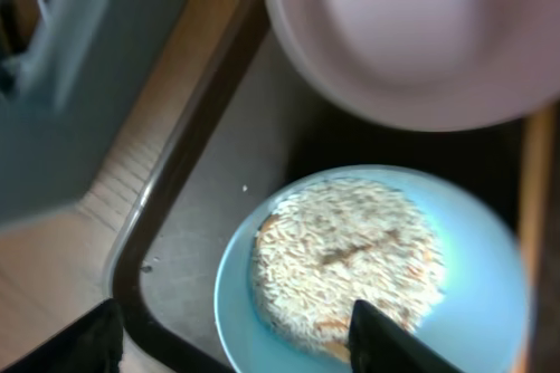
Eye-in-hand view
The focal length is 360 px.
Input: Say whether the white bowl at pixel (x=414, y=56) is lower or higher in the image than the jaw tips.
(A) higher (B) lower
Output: A
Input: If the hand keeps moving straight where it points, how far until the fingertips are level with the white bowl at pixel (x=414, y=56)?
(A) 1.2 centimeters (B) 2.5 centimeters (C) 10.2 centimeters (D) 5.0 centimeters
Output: C
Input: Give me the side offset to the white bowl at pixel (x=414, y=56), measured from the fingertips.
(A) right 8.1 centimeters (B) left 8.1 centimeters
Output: A
